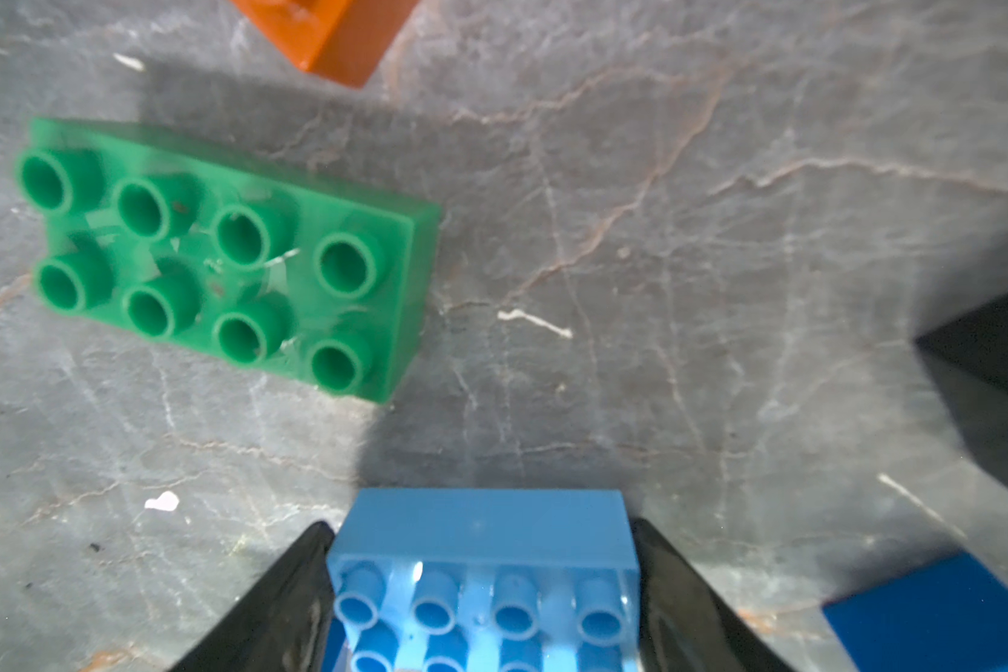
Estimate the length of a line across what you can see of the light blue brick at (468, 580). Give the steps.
True span ≈ 6.0 cm
Edge pixels: (332, 580), (639, 580)
Span in the image = 639 − 332 = 307 px
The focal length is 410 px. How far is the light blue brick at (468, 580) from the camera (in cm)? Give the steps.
Depth = focal length × true span ÷ span in the image = 410 × 6.0 ÷ 307 = 8.0 cm
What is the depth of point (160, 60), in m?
0.077
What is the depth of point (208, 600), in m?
0.126
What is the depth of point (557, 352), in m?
0.085
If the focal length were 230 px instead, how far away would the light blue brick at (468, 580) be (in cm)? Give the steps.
Depth = focal length × true span ÷ span in the image = 230 × 6.0 ÷ 307 = 4.5 cm
